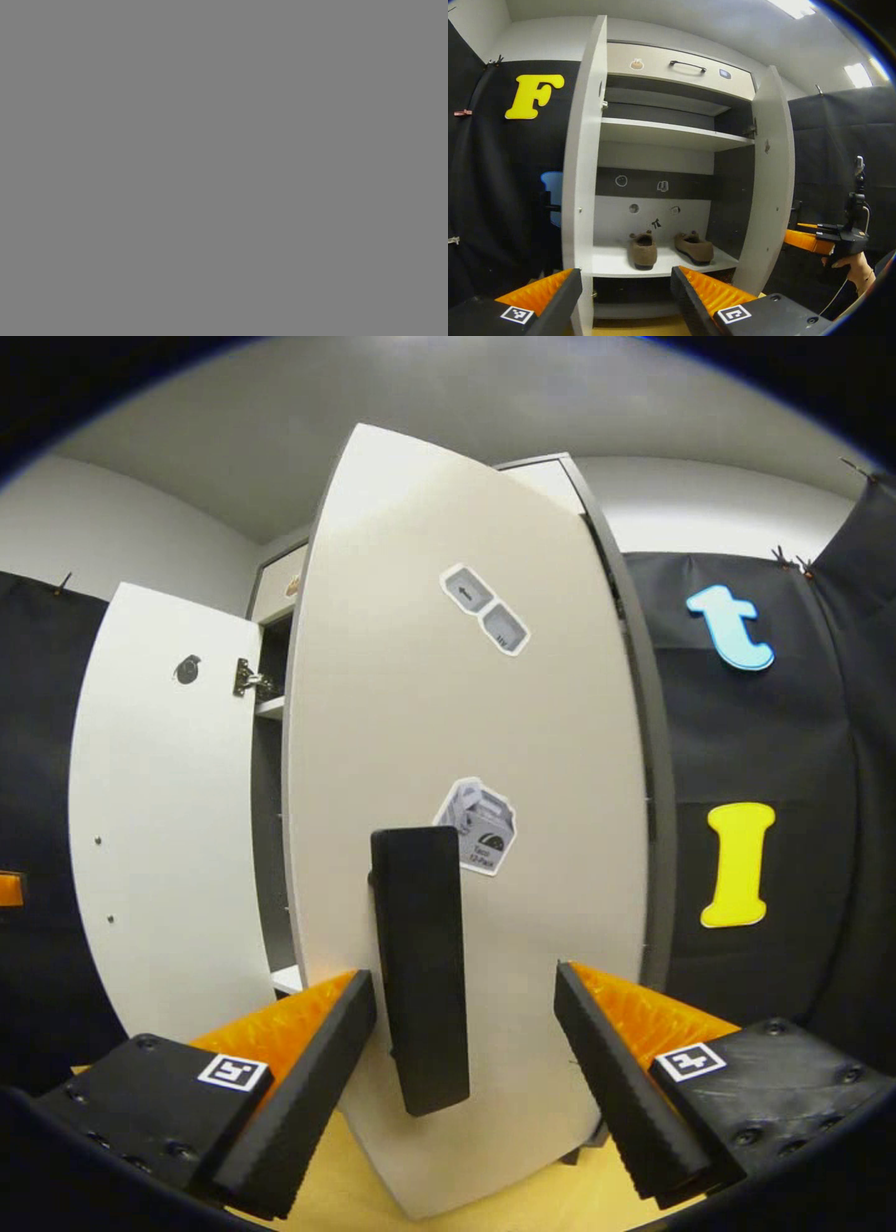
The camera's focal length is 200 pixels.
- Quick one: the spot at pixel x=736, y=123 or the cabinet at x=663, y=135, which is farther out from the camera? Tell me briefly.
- It's the spot at pixel x=736, y=123.
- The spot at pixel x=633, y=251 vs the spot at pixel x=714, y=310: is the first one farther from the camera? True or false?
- true
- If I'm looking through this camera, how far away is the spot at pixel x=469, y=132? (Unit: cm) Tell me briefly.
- That's 52.6 cm.
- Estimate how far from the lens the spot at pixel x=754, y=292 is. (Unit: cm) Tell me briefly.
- Estimated at 41.7 cm.
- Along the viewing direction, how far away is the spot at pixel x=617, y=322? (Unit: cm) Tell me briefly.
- 45.7 cm.
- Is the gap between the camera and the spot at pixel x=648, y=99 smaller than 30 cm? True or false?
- false
